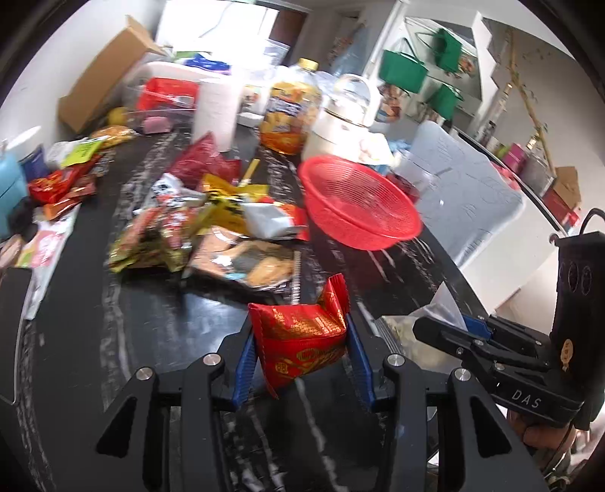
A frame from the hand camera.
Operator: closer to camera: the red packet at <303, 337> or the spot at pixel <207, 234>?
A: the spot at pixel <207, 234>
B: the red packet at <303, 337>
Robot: B
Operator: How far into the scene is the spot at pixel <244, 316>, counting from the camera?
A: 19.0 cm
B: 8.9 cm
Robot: A
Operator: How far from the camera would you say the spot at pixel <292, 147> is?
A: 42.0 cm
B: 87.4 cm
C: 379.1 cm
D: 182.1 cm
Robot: A
